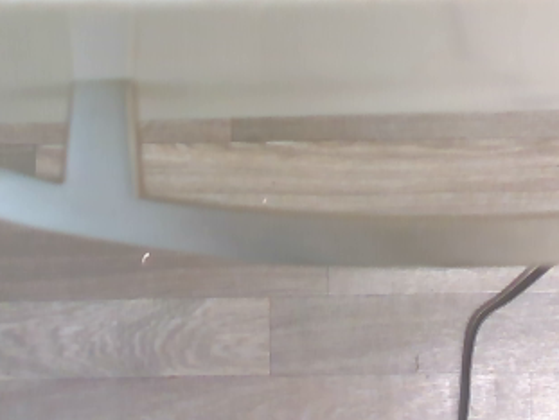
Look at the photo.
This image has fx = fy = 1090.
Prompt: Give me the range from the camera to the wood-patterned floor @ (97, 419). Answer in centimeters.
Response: Maybe 92.4 cm.

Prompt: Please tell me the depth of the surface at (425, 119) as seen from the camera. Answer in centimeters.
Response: Its depth is about 93.8 cm.

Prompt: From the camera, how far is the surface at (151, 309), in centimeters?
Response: That's 92.5 cm.

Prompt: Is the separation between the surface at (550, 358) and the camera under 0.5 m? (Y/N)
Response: N

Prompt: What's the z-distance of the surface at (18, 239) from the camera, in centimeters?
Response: 91.7 cm, roughly.

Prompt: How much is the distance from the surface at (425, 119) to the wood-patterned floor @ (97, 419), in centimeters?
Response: Looks like 37.5 cm.

